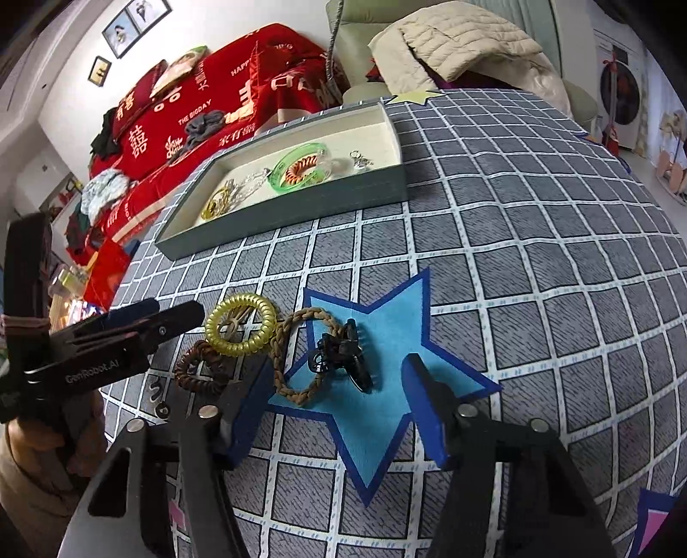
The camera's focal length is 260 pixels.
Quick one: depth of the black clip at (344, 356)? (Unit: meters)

0.134 m.

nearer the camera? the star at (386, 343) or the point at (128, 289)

The star at (386, 343).

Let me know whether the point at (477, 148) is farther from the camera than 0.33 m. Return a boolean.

False

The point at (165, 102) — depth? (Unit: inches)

47.0 in.

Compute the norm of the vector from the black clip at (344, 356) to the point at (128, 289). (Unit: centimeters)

36.1 cm.

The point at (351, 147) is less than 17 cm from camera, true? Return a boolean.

False

